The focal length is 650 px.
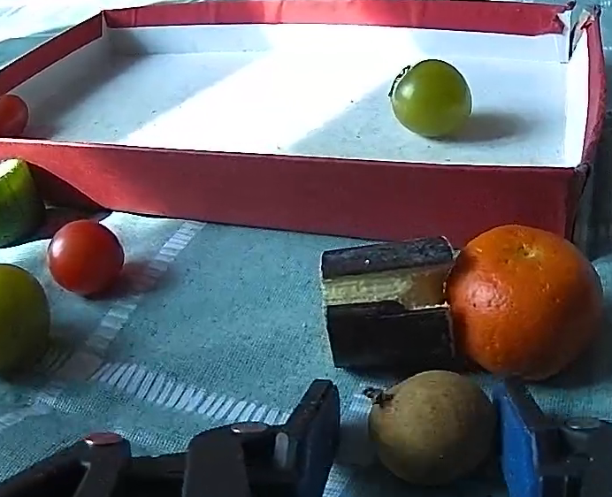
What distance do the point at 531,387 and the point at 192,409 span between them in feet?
0.311

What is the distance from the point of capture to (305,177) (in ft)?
0.741

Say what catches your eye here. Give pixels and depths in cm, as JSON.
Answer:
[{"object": "box", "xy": [246, 185], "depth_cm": 23.7}, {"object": "red tomato", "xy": [7, 116], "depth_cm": 33.9}]

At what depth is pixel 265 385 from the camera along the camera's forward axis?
187 millimetres

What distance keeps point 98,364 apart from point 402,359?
96mm

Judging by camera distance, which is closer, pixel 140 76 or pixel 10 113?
pixel 10 113

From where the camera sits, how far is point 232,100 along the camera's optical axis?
0.351 metres

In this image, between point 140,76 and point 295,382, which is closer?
point 295,382

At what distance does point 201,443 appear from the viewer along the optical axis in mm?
92

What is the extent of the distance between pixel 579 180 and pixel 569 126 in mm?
96

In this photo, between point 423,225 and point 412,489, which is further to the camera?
point 423,225

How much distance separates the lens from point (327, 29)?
39.3cm

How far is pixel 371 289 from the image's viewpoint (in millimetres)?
173

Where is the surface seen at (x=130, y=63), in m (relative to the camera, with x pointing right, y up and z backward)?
(-0.123, 0.125, -0.432)

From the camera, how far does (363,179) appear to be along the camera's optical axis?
21.7 cm

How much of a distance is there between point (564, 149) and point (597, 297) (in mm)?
126

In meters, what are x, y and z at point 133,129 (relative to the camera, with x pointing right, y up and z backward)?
(-0.092, 0.062, -0.337)

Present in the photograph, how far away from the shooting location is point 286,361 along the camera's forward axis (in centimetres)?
19.4
